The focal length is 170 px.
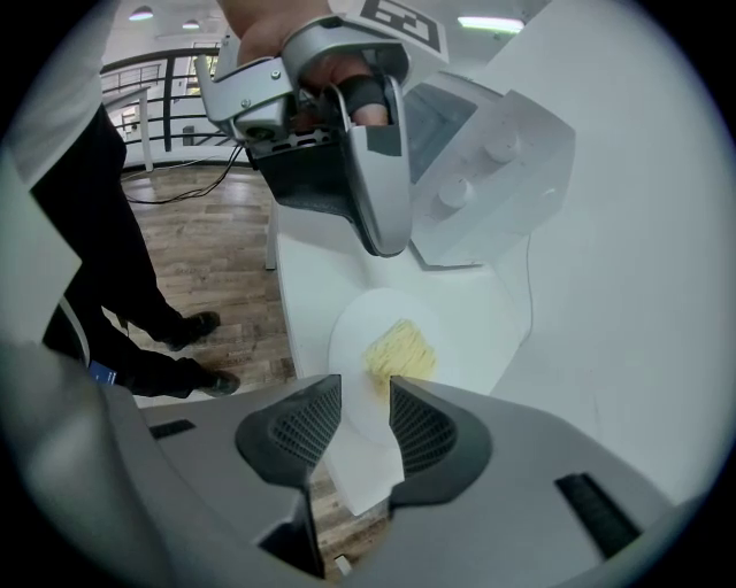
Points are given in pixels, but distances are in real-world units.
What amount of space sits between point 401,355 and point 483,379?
147mm

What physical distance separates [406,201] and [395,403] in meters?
0.124

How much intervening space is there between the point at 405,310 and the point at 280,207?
7.60 inches

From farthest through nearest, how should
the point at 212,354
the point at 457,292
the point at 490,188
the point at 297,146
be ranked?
the point at 212,354, the point at 457,292, the point at 490,188, the point at 297,146

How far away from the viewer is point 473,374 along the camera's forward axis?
0.649 ft

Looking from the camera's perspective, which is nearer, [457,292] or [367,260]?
[367,260]

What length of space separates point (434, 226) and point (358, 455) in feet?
0.870

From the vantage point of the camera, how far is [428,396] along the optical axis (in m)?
0.078

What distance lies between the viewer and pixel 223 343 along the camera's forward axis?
635 millimetres

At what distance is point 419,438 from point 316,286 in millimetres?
140

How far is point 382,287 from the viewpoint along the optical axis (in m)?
0.197

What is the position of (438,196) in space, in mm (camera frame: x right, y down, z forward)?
(95, -132, 207)

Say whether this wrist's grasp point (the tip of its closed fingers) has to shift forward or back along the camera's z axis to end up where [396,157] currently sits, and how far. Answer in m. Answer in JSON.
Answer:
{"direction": "back", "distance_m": 0.030}

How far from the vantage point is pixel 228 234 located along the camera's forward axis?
85.1 cm

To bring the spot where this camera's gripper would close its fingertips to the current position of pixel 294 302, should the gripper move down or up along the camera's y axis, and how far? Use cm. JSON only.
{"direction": "up", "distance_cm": 4.7}

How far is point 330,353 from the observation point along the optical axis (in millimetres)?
135

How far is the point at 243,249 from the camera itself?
866mm

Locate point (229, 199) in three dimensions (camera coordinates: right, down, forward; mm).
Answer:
(-978, -678, 944)

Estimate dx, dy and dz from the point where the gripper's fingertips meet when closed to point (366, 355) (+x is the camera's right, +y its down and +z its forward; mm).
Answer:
(5, 0, 41)

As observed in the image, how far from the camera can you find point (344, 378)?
0.129 m

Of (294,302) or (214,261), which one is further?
(214,261)

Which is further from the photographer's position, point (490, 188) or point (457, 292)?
point (457, 292)

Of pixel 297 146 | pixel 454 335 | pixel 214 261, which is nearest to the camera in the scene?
pixel 297 146

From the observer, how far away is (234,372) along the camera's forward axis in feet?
2.002

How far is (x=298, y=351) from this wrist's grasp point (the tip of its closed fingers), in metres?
0.050

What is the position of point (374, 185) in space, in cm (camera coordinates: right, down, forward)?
(0.3, -5.8, 8.4)

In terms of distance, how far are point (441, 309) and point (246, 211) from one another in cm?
132.2
